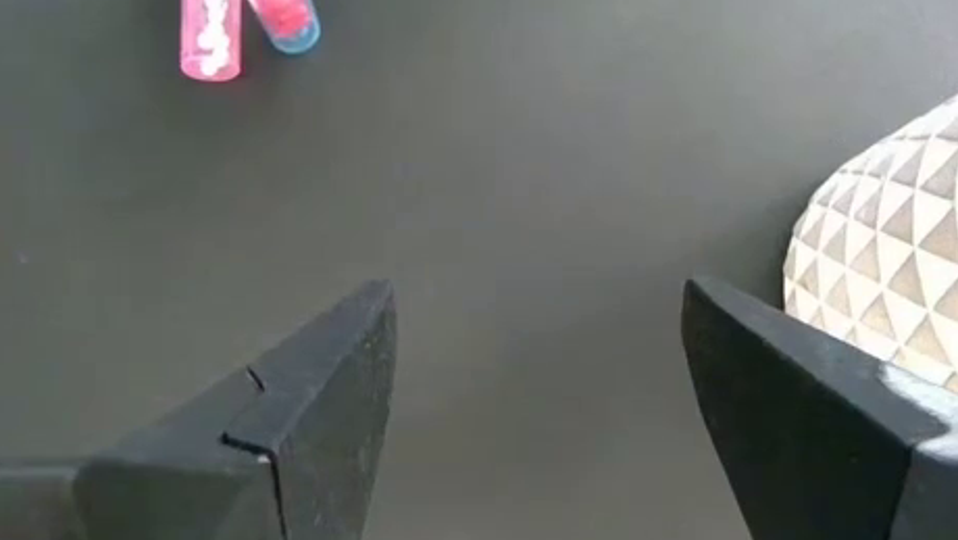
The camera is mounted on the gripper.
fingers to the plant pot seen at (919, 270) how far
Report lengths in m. 0.131
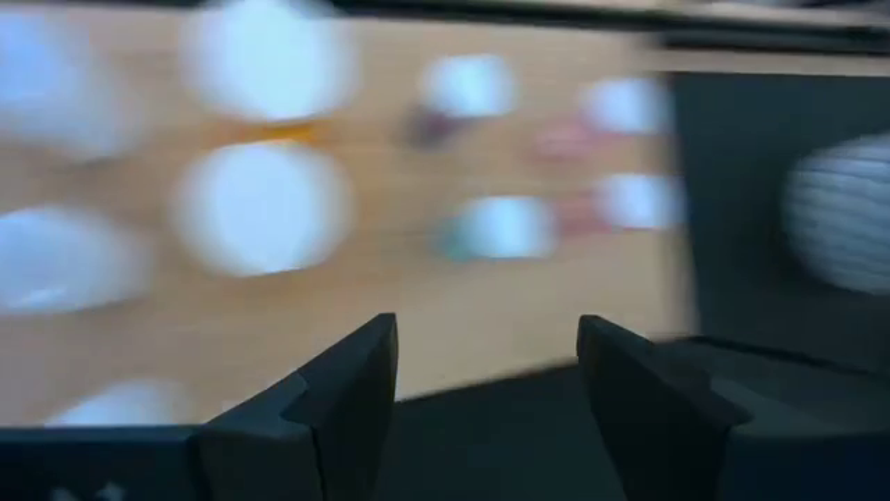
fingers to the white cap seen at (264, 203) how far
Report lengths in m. 0.089
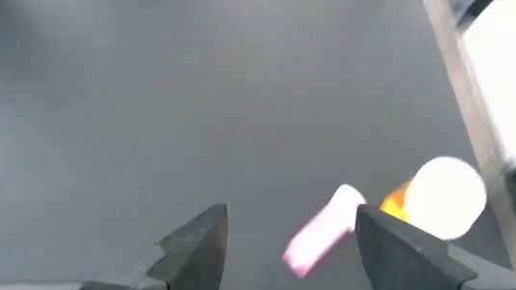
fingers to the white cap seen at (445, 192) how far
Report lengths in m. 0.142
